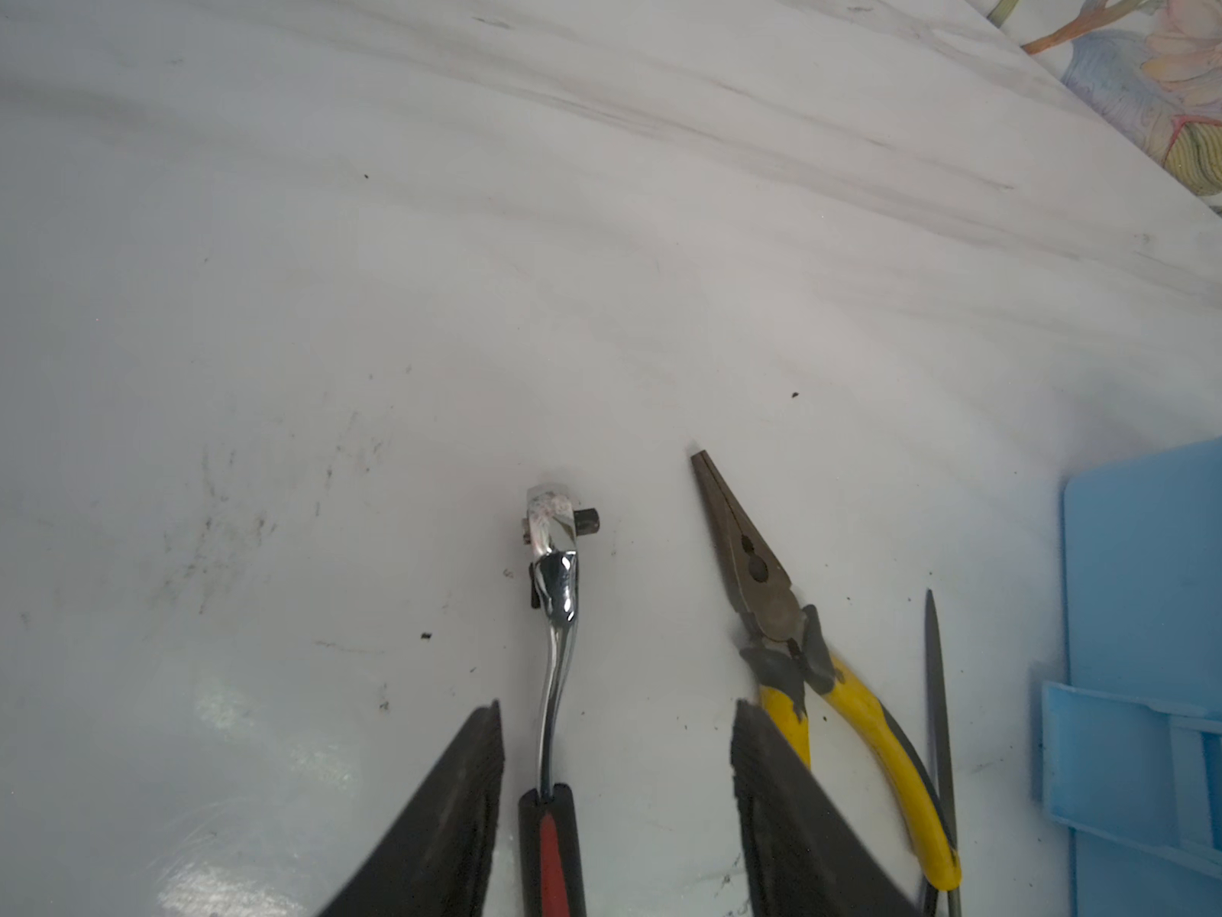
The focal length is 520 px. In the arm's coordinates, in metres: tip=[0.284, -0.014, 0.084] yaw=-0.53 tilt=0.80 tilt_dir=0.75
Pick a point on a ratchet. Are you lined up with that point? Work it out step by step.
Ratchet: pixel (557, 604)
Spot straight below the gripper: (550, 689)
Error right in the image ~ -0.001 m
Error up in the image ~ 0.024 m
Image right, in the arm's axes = (cos(yaw), sin(yaw)) = (cos(-0.53), sin(-0.53)) = (0.863, -0.506)
Image up, in the arm's axes = (-sin(yaw), cos(yaw)) = (0.506, 0.863)
Move = error right * image right + error up * image up = -0.001 * (0.863, -0.506) + 0.024 * (0.506, 0.863) = (0.011, 0.021) m
Goal = tip + move = (0.284, -0.014) + (0.011, 0.021) = (0.295, 0.007) m
Distance to move = sqrt(0.011**2 + 0.021**2) = 0.024 m
Lined up (within 0.02 m)? 0.024 >= 0.02, so no
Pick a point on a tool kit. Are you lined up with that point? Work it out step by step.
Tool kit: pixel (1180, 635)
Spot straight below the gripper: (550, 689)
Error right in the image ~ 0.227 m
Error up in the image ~ 0.012 m
Image right, in the arm's axes = (cos(yaw), sin(yaw)) = (cos(-0.53), sin(-0.53)) = (0.863, -0.506)
Image up, in the arm's axes = (-sin(yaw), cos(yaw)) = (0.506, 0.863)
Move = error right * image right + error up * image up = 0.227 * (0.863, -0.506) + 0.012 * (0.506, 0.863) = (0.202, -0.105) m
Goal = tip + move = (0.284, -0.014) + (0.202, -0.105) = (0.486, -0.119) m
Distance to move = sqrt(0.202**2 + (-0.105)**2) = 0.228 m
Lined up (within 0.02 m)? 0.228 >= 0.02, so no
